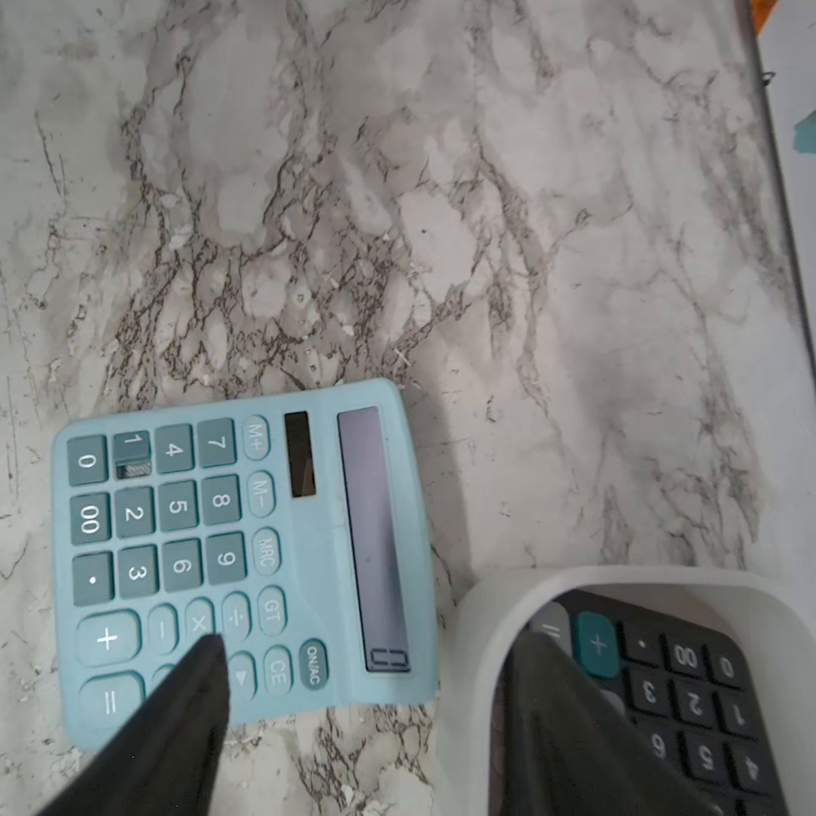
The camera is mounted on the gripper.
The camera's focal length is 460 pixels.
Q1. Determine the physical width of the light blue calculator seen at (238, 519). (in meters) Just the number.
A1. 0.142

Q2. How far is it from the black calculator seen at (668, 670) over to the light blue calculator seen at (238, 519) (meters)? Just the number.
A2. 0.177

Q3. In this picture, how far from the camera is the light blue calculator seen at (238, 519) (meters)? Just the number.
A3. 0.179

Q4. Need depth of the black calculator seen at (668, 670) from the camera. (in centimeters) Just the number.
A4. 17.8

